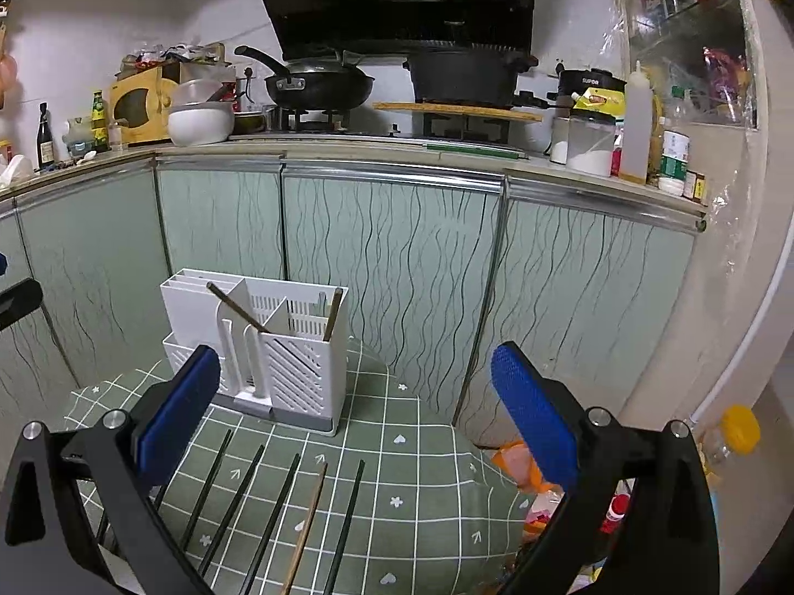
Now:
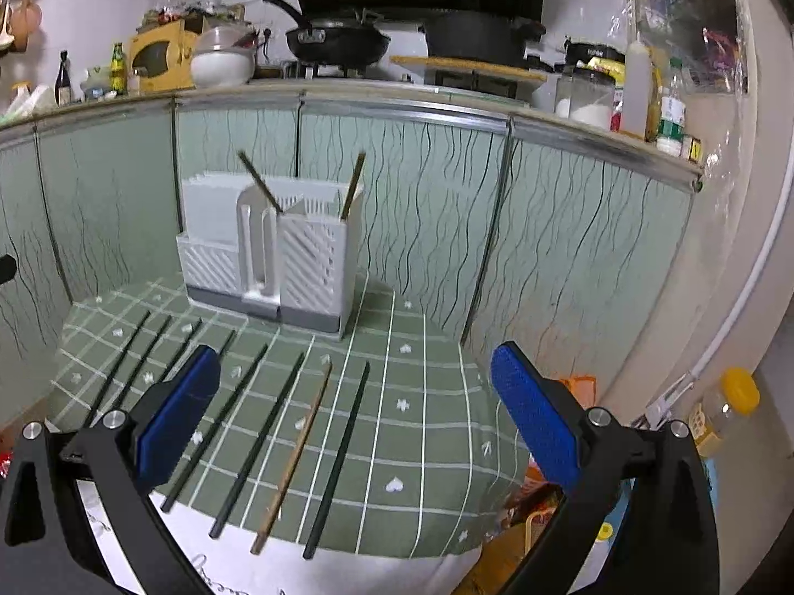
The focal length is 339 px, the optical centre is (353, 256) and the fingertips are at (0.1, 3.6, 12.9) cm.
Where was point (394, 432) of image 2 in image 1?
[388, 529]
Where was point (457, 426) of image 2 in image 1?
[448, 520]
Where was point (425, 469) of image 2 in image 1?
[417, 563]
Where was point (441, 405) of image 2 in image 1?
[433, 499]
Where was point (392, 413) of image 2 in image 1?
[386, 510]
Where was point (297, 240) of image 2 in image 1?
[282, 355]
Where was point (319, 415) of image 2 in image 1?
[316, 516]
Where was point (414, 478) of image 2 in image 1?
[406, 572]
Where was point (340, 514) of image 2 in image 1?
out of view
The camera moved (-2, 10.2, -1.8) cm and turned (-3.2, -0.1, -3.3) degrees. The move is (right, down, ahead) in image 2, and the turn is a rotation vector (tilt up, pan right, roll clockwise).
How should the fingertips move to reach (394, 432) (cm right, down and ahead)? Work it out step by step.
In image 1: (388, 529)
Lens distortion: too large to triangulate
Depth by eye: about 30.8 cm
Right of the camera: about 4.2 cm
Down from the camera: about 17.9 cm
Offset = (right, down, depth) - fingertips = (4.2, 17.9, 30.8) - (0.1, 3.6, 12.9) = (4.1, 14.3, 17.9) cm
Between the fingers? no
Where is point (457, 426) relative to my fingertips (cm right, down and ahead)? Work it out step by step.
In image 1: (448, 520)
Lens distortion: too large to triangulate
Depth by eye: about 30.9 cm
Right of the camera: about 10.8 cm
Down from the camera: about 17.8 cm
Offset = (right, down, depth) - fingertips = (10.8, 17.8, 30.9) - (0.1, 3.6, 12.9) = (10.7, 14.2, 18.0) cm
Between the fingers? no
